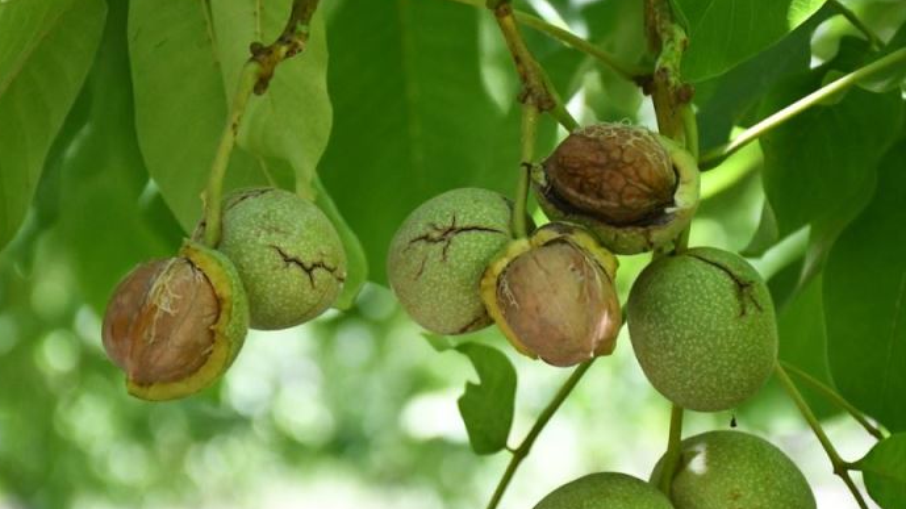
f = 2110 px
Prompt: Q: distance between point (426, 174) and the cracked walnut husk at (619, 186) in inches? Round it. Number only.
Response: 11

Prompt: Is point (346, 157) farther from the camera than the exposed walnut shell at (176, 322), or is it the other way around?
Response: point (346, 157)

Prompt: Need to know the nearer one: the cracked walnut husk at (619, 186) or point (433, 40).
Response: cracked walnut husk at (619, 186)

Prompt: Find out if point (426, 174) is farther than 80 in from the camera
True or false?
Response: False

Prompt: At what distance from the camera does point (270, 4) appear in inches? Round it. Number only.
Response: 26

